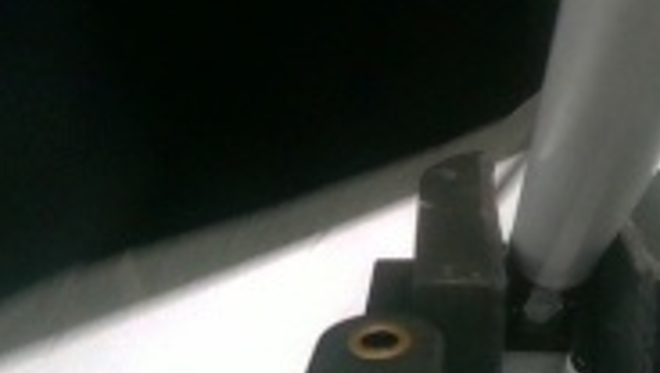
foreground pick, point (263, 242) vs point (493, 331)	point (493, 331)
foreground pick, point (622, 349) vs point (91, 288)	point (622, 349)
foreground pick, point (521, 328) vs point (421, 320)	point (421, 320)
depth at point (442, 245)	3 in
